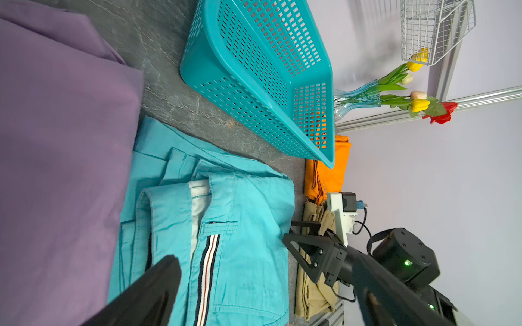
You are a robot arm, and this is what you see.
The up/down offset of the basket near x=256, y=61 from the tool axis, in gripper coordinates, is 8.9 cm up.
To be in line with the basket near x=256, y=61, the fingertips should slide 0.9 cm to the left.
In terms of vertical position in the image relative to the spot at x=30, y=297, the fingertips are further up.
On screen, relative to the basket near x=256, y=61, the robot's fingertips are lower.
